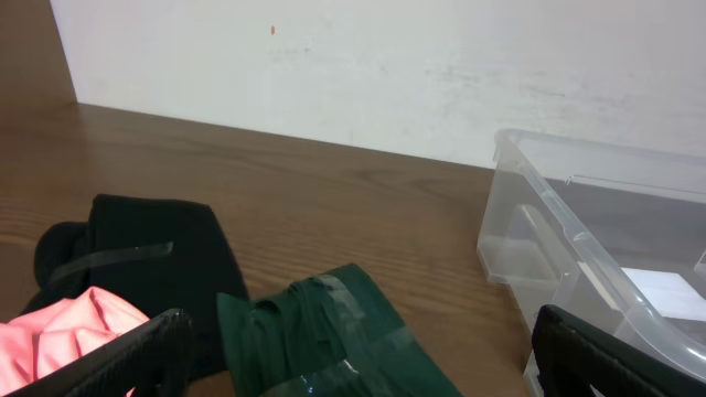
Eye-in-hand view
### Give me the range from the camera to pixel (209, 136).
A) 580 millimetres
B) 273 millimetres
A) 580 millimetres

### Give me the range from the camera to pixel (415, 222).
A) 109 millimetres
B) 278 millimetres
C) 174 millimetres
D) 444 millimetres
D) 444 millimetres

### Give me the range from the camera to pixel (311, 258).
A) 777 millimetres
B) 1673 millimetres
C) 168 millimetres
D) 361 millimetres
D) 361 millimetres

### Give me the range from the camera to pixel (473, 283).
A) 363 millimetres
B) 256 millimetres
A) 363 millimetres

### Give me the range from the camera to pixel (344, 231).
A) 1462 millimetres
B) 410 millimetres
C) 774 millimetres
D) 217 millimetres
B) 410 millimetres

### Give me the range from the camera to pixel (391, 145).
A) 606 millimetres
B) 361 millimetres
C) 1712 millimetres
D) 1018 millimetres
A) 606 millimetres

